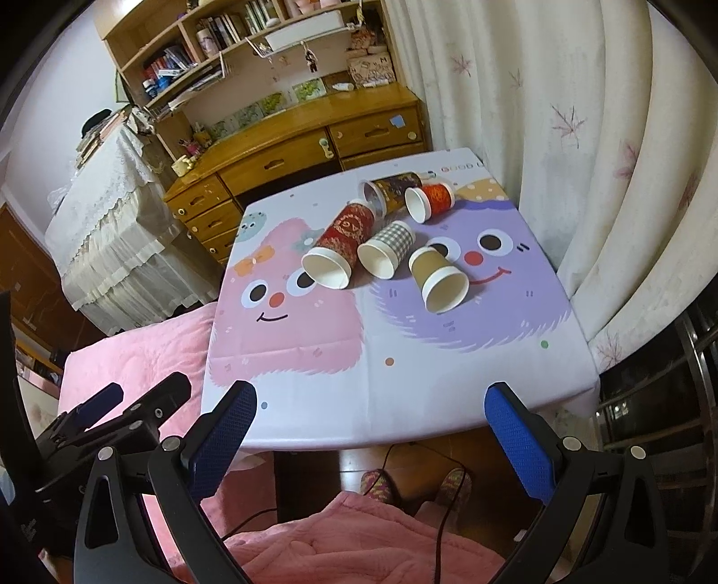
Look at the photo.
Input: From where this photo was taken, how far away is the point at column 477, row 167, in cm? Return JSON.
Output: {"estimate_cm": 64.6}
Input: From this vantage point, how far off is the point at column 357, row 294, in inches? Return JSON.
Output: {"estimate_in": 19.9}
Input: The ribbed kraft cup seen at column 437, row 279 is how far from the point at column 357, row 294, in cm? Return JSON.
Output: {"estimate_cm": 16.3}
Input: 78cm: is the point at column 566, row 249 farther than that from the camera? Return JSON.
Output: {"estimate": false}
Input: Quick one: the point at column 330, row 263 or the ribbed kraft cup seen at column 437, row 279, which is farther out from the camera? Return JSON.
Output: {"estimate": "point at column 330, row 263"}
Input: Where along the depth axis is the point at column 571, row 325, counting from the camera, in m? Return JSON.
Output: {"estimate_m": 0.375}
